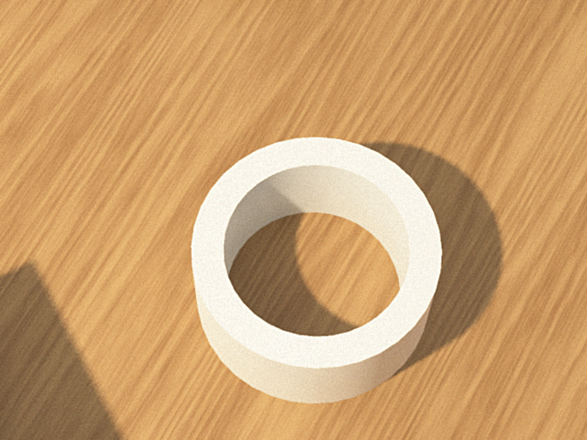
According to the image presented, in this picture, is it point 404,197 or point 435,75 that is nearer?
point 404,197

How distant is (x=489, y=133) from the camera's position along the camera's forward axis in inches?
26.13

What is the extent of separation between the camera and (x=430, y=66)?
26.68 inches

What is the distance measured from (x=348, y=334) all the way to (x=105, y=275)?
0.122 metres

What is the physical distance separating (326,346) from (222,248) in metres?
0.059

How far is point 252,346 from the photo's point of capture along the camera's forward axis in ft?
1.868

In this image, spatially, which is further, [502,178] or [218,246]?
[502,178]

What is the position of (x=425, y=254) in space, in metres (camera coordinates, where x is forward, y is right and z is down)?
(0.587, 0.053, 0.014)

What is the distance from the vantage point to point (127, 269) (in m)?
0.634

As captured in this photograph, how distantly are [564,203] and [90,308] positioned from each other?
0.709ft

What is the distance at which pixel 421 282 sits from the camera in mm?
582

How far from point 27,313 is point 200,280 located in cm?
9.1

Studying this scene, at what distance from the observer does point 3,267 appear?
633 millimetres

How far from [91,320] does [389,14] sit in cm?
20.5

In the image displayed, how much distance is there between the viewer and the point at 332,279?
2.078 feet

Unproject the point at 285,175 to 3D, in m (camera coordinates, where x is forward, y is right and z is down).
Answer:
(0.607, -0.003, -0.019)

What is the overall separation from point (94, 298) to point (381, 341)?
0.442 ft

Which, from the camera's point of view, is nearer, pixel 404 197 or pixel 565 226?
pixel 404 197

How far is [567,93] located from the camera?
26.49 inches

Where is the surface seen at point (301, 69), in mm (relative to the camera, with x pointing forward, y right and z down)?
(676, 4, -71)

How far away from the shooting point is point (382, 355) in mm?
575
